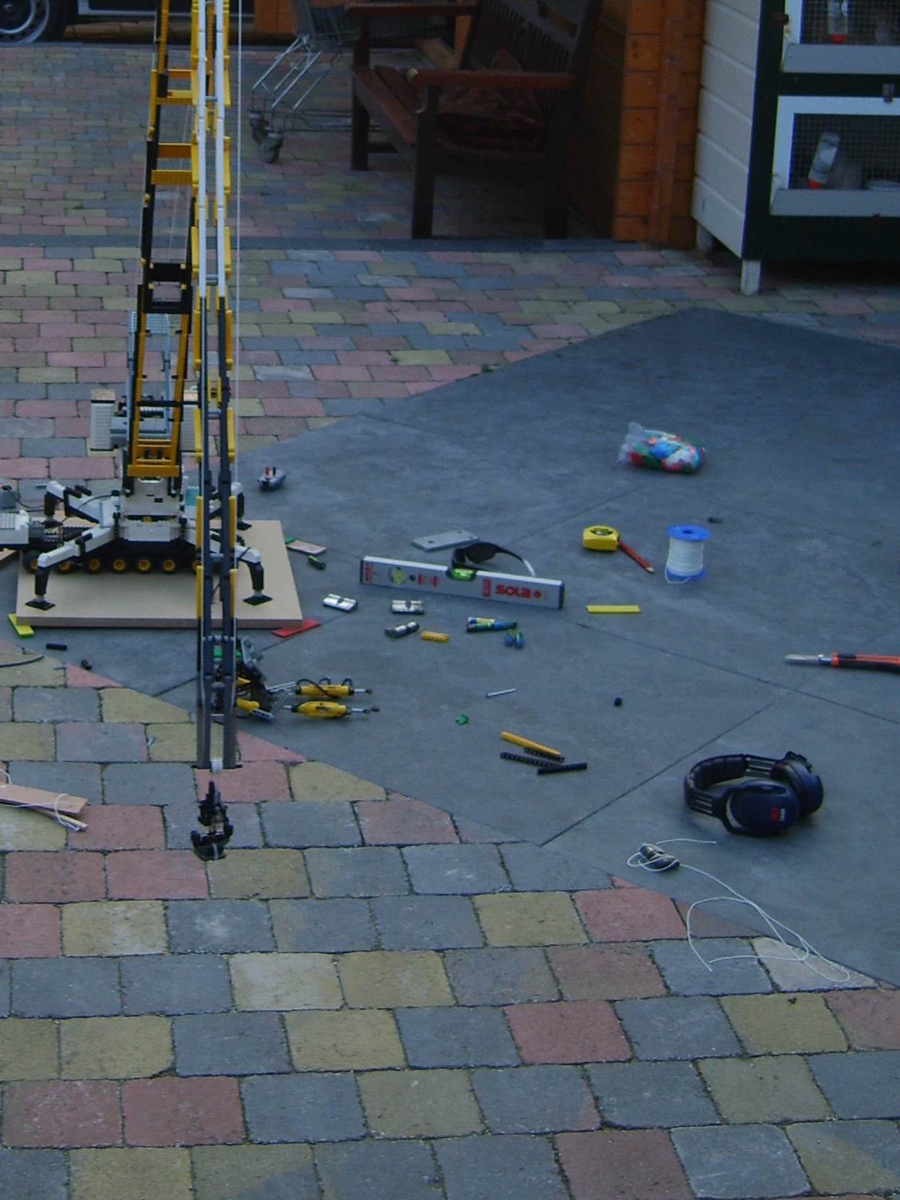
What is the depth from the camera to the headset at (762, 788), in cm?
365.2
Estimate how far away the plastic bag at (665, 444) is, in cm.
542.6
